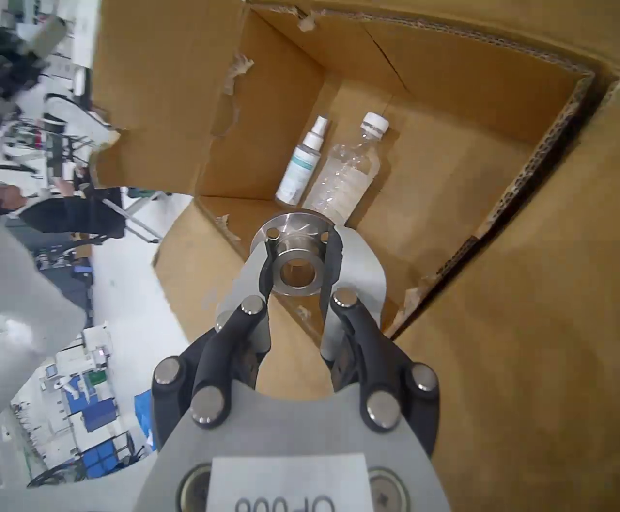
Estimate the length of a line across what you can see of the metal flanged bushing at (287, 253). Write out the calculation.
Actual span ~ 4.6 cm
Edge pixels: (281, 294), (294, 212)
Span in pixels = sqrt((294 - 281)**2 + (294 - 212)**2) = 83 px
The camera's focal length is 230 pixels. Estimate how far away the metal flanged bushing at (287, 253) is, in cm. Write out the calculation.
Distance = focal length * actual span / span in pixels = 230 * 4.6 / 83 = 12.7 cm
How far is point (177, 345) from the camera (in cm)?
242.7
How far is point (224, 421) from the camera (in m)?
0.053
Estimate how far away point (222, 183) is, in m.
0.342
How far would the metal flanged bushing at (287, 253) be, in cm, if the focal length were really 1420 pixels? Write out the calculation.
Distance = focal length * actual span / span in pixels = 1420 * 4.6 / 83 = 78.7 cm
